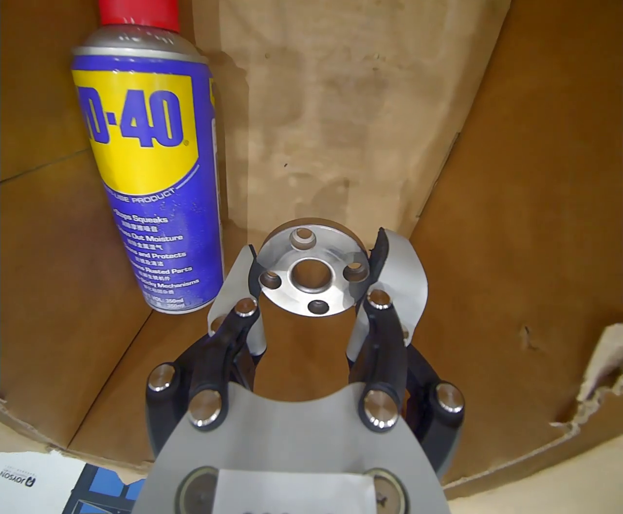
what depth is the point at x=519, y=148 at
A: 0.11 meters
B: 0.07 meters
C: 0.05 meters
A

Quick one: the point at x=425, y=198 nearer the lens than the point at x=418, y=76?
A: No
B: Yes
A

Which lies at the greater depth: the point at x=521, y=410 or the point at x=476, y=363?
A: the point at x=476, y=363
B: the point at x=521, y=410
A

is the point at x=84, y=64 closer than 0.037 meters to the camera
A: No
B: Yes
A

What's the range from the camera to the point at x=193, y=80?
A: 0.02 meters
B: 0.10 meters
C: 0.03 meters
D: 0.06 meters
B

